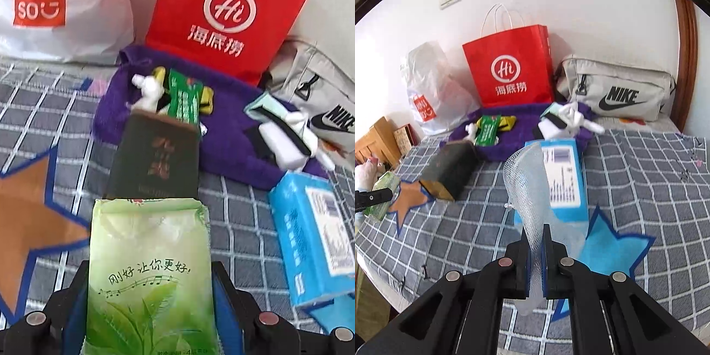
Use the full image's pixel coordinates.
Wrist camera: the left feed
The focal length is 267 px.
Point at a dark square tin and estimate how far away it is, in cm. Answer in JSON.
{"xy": [156, 159], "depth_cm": 23.5}
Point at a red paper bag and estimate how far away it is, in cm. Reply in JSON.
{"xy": [220, 8], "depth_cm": 33.2}
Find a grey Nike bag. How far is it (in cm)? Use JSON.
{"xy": [329, 107], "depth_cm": 43.1}
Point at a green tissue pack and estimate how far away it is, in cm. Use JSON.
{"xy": [151, 285], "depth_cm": 10.0}
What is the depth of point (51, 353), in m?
0.066
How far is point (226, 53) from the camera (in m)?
0.401
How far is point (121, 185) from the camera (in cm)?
21.3
